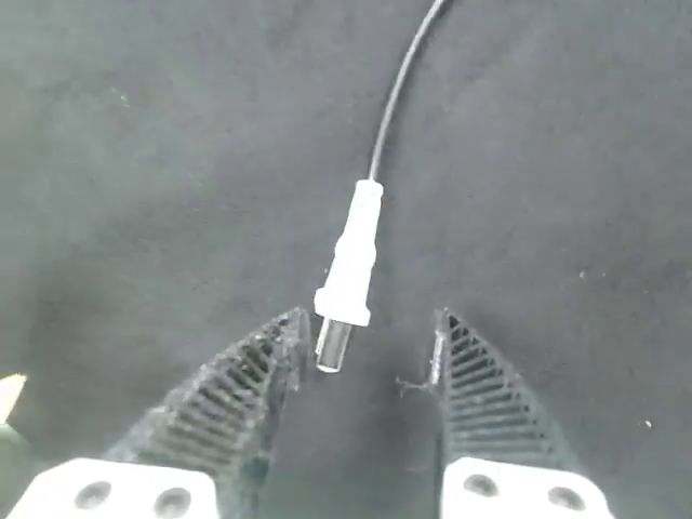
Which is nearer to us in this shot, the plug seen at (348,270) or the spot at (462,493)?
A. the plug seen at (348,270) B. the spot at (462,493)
B
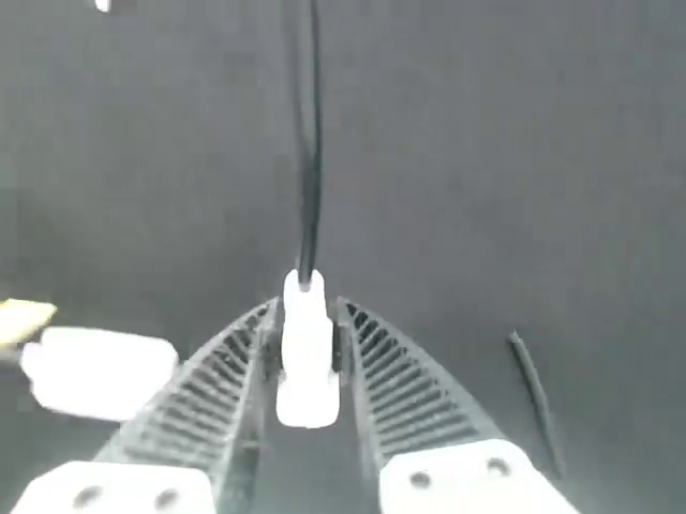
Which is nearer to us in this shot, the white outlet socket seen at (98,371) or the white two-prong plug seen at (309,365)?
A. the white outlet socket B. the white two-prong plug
B
